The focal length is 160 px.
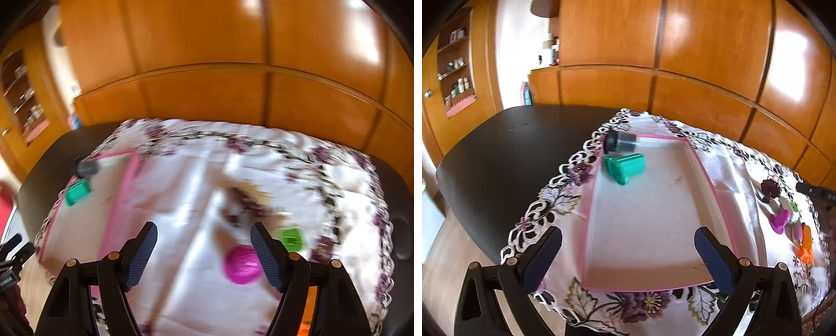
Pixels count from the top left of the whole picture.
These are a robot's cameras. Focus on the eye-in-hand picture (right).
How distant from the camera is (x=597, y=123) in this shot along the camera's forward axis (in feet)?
1.432

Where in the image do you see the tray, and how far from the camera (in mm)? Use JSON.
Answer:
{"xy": [703, 176], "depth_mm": 266}

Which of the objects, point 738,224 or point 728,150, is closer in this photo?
point 738,224

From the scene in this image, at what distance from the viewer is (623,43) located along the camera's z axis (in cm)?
38.6

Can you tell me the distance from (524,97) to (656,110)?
692 mm

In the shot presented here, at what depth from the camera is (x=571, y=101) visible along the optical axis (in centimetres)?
58.3

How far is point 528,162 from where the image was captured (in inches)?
11.88

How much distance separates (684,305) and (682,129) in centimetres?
45.5

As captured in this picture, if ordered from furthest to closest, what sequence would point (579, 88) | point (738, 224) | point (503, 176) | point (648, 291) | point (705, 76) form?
1. point (579, 88)
2. point (705, 76)
3. point (503, 176)
4. point (738, 224)
5. point (648, 291)

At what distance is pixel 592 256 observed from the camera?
7.00 inches

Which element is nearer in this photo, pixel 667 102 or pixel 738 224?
pixel 738 224

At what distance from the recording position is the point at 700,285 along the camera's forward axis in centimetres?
15.5

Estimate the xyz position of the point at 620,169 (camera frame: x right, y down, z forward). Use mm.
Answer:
(-11, -16, 246)

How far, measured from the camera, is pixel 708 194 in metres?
0.248

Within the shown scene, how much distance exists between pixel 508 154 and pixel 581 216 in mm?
288

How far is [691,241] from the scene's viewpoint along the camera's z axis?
7.85 inches

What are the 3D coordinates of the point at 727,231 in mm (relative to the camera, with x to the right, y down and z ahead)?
(138, 71, 182)

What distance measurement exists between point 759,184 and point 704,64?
40.3cm
